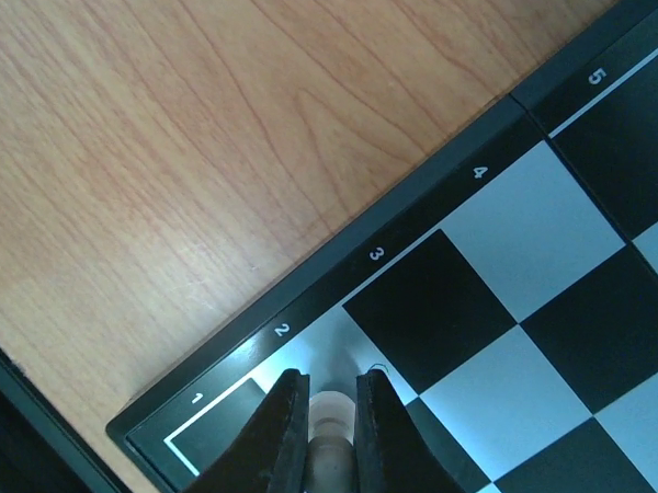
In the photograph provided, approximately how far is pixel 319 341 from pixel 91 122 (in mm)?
91

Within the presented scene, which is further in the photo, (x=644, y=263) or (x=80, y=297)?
(x=80, y=297)

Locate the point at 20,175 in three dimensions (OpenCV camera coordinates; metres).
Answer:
(-0.093, -0.021, 0.128)

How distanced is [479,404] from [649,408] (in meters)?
0.04

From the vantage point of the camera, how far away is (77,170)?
4.99 inches

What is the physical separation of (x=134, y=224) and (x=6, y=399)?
0.10m

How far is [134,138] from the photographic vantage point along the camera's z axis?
0.12 meters

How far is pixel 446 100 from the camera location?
0.12 m

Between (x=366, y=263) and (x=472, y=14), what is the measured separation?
0.07m

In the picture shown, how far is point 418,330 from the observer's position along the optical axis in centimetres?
11.0

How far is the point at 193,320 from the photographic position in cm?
13.2

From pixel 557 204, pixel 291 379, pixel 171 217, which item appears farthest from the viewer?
pixel 171 217

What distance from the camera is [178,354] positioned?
13.4 cm

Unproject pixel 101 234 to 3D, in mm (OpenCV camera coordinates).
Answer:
(-69, -3, 129)

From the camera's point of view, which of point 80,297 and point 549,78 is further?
point 80,297

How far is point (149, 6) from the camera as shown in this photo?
0.12 meters

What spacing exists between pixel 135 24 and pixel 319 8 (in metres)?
0.05

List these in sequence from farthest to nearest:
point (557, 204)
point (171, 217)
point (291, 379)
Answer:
1. point (171, 217)
2. point (557, 204)
3. point (291, 379)

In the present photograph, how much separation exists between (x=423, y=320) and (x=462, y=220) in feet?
0.09

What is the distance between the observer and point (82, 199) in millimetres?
128

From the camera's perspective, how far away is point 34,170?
0.13 meters

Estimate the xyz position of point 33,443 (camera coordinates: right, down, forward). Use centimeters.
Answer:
(-11.6, 7.7, 16.8)

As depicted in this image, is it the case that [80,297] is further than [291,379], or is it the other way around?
[80,297]
